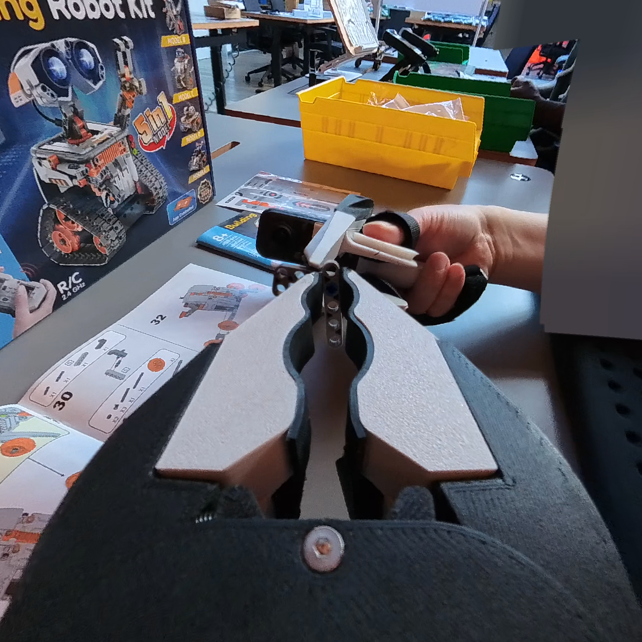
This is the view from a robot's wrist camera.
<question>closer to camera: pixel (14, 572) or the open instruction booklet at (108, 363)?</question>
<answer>pixel (14, 572)</answer>
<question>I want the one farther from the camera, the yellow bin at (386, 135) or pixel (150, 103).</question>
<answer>yellow bin at (386, 135)</answer>
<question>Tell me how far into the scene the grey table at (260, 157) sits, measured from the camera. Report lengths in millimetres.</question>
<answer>606</answer>
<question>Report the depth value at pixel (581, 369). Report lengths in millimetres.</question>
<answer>261</answer>
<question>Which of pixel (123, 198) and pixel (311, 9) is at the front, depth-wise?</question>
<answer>pixel (123, 198)</answer>
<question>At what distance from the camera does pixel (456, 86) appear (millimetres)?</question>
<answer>816</answer>
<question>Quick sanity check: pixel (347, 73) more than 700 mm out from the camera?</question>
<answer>yep</answer>
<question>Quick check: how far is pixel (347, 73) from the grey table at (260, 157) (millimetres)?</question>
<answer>986</answer>
